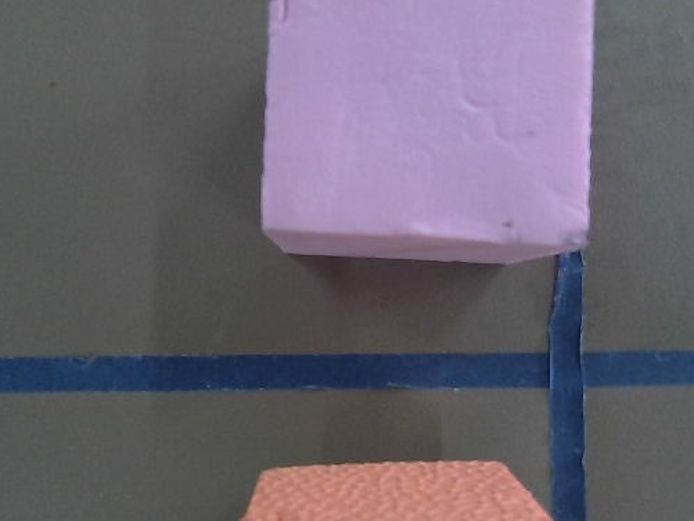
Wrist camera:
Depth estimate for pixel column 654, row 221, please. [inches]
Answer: about 7.1 inches
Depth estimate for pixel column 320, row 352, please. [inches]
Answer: about 6.8 inches
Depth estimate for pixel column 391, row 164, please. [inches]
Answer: about 4.6 inches
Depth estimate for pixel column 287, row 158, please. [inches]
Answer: about 4.6 inches
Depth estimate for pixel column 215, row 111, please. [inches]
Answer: about 7.0 inches
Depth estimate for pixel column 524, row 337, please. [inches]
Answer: about 6.9 inches
